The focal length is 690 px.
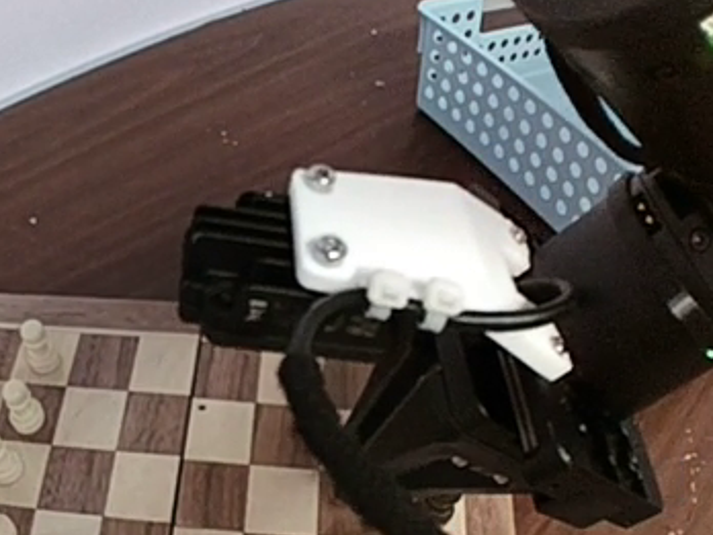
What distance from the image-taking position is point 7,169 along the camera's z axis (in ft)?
1.387

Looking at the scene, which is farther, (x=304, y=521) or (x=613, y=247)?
(x=304, y=521)

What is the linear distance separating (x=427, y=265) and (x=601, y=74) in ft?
0.187

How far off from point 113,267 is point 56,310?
0.060 metres

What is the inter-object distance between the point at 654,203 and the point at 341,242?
0.082 metres

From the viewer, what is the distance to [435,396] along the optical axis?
194 millimetres

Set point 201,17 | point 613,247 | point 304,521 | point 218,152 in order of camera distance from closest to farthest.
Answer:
point 613,247 → point 304,521 → point 218,152 → point 201,17

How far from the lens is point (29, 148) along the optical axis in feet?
1.444

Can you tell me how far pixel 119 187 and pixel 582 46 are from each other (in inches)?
14.18

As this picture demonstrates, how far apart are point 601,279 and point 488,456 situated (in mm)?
54

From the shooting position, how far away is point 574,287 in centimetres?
17.5

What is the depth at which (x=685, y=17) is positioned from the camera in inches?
3.89

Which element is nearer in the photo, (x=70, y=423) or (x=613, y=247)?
(x=613, y=247)

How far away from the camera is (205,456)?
278mm

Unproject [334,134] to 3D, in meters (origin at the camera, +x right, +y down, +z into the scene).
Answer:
(-0.014, -0.093, 0.479)

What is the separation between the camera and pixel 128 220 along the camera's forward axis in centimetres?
40.0

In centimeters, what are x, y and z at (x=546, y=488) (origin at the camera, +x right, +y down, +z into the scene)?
(4.8, 5.3, 16.1)

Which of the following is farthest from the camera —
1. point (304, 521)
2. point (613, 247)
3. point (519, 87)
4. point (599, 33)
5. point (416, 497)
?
point (519, 87)

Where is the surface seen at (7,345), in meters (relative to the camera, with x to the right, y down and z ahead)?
(-0.168, 0.035, 0.302)

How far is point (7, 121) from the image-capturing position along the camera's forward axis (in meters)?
0.459

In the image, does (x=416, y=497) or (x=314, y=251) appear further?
(x=416, y=497)

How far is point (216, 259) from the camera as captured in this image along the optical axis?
0.144 meters

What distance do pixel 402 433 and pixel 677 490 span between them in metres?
0.205
